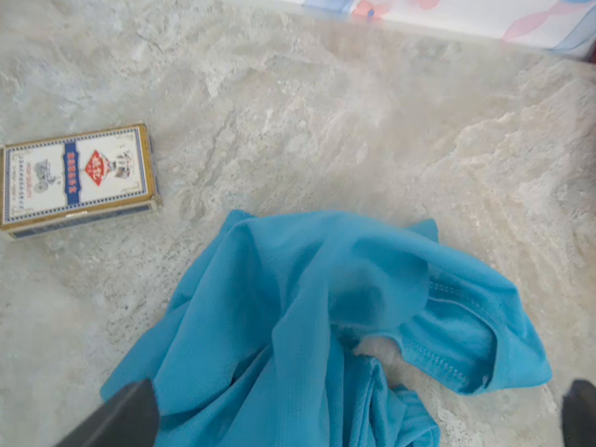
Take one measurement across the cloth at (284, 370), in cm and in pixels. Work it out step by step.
Actual size ≈ 26.4 cm
Edge pixels: (115, 370), (550, 370)
Apparent size = 550 − 115 = 435 px
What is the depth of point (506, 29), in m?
0.489
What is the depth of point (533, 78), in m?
0.454
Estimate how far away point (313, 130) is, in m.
0.363
